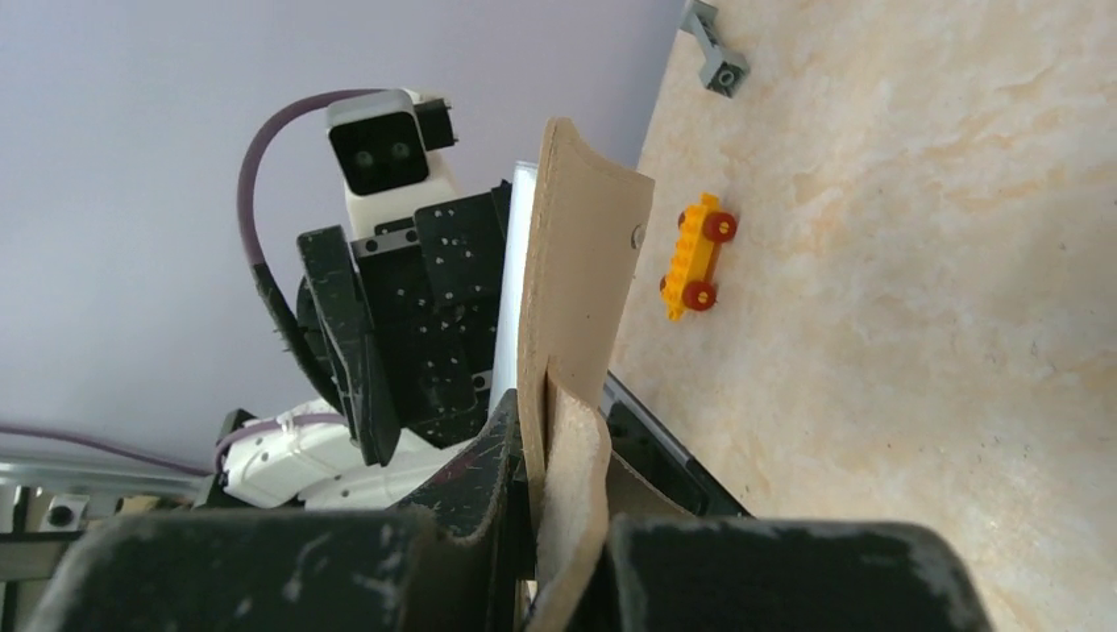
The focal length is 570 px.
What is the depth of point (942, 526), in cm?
29.1
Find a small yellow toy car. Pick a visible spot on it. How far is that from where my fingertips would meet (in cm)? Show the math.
Where the fingertips would meet: pixel (543, 398), depth: about 14.9 cm
Small yellow toy car: pixel (708, 224), depth: about 50.5 cm
Forward = object depth - fingertip depth = 50.5 - 14.9 = 35.6 cm
Right of the fingertips: about 13.6 cm
Down from the fingertips: about -10.5 cm
Straight-line distance = sqrt(forward^2 + right^2 + down^2) = sqrt(35.6^2 + 13.6^2 + (-10.5)^2) = 39.5 cm
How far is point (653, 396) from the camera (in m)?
0.582
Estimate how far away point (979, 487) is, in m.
0.279
